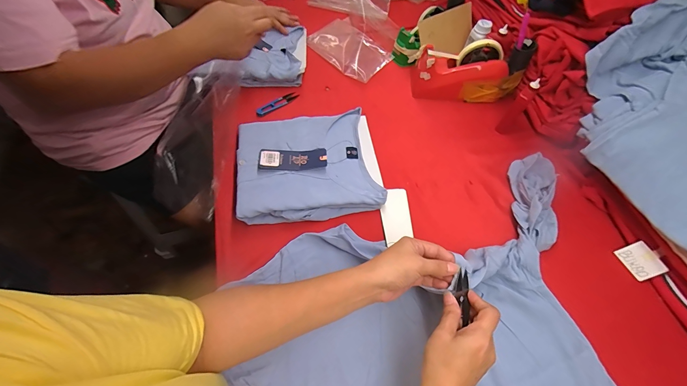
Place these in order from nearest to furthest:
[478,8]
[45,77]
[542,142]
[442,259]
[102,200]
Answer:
[442,259], [45,77], [542,142], [478,8], [102,200]

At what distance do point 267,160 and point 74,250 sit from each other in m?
1.231

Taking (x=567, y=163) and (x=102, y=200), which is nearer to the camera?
(x=567, y=163)

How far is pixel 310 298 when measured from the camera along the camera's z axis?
0.334m

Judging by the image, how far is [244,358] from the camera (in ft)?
1.073

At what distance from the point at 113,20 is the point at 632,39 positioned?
2.895ft

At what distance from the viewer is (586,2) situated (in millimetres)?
471

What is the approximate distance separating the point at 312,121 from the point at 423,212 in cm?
27.8

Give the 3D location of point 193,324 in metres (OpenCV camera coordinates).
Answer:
(-0.151, 0.132, 0.291)

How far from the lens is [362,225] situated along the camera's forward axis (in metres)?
0.504

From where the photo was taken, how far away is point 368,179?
0.528 m

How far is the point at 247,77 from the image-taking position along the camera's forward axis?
636 mm

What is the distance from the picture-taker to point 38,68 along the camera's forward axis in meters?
0.426

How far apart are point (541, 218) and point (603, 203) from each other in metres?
0.147

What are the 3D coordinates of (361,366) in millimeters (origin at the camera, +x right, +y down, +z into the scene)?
(26, 242, 404)

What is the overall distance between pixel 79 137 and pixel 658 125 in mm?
1043

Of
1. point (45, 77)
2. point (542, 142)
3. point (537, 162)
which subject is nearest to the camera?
point (45, 77)

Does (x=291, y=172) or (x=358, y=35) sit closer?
(x=291, y=172)

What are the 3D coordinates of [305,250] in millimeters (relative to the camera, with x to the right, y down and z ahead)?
(-63, 95, 479)

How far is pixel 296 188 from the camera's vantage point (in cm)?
49.2

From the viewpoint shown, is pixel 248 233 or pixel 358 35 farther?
pixel 358 35

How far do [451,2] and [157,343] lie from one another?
2.693 ft

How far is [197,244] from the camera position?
124.8cm
